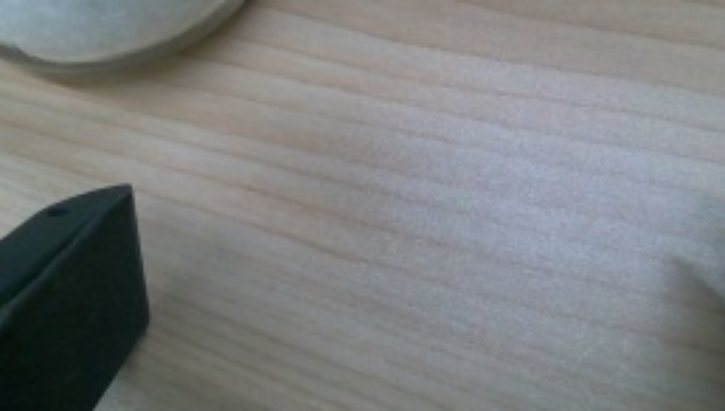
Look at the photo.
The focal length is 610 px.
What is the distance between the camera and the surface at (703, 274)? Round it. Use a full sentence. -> The estimated depth of the surface at (703, 274) from the camera is 5 inches.
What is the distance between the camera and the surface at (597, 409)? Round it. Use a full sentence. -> The estimated depth of the surface at (597, 409) from the camera is 4 inches.
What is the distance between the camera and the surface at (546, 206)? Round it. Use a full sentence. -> The estimated depth of the surface at (546, 206) from the camera is 5 inches.
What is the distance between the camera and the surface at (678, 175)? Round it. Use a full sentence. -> The estimated depth of the surface at (678, 175) from the camera is 5 inches.
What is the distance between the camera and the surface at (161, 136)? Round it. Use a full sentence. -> The estimated depth of the surface at (161, 136) from the camera is 5 inches.
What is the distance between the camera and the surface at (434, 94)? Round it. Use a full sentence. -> The estimated depth of the surface at (434, 94) from the camera is 5 inches.
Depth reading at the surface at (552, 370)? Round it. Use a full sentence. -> Seen from the camera, the surface at (552, 370) lies at a depth of 4 inches.
